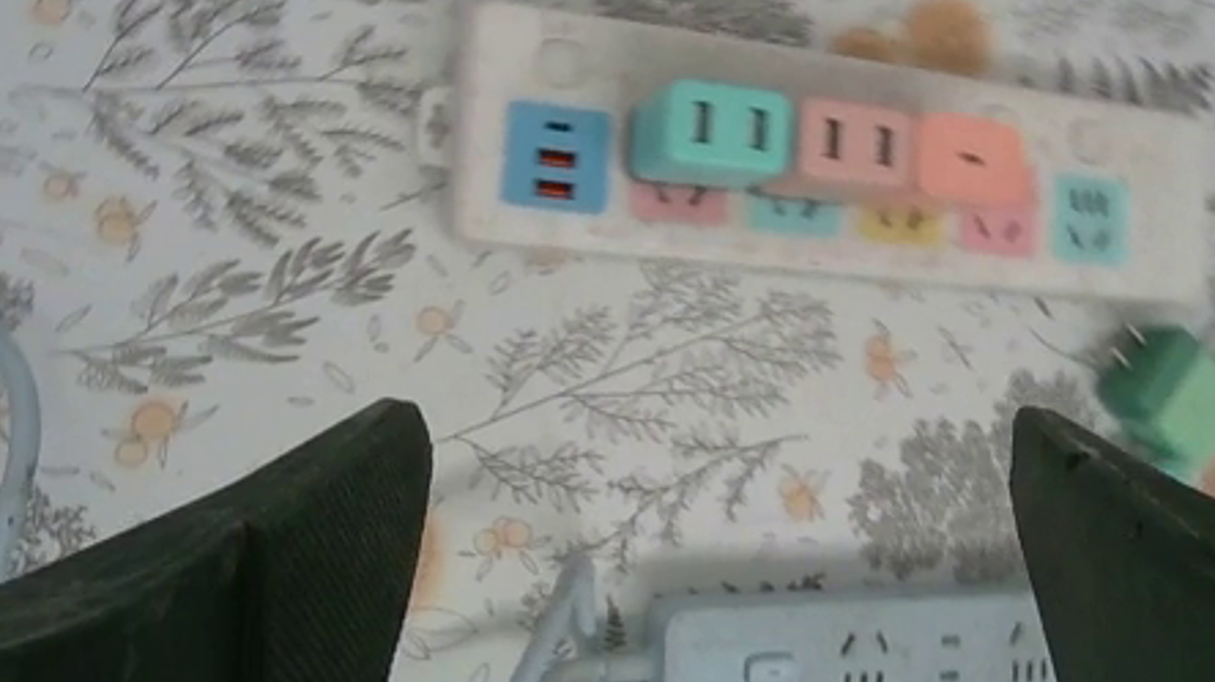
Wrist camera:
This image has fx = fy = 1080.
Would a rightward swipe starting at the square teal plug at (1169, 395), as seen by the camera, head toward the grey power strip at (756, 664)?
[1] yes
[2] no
2
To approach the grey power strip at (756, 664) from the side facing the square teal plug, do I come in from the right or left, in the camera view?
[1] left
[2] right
2
